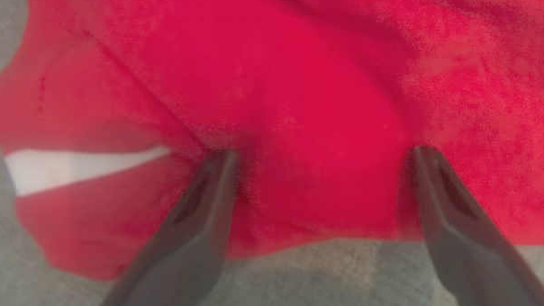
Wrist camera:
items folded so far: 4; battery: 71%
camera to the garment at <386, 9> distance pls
3.9in
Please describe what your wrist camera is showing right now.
A bright red piece of fabric, with some creases and a white stripe on the left, fills most of the view. It lies on a greyish surface, and two dark gripper fingers reach in from the bottom.
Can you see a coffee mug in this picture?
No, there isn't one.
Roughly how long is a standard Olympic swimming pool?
50 metres
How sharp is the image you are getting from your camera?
It is rather blurry, with soft edges and little fine detail.
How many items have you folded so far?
I have folded 4 items so far.
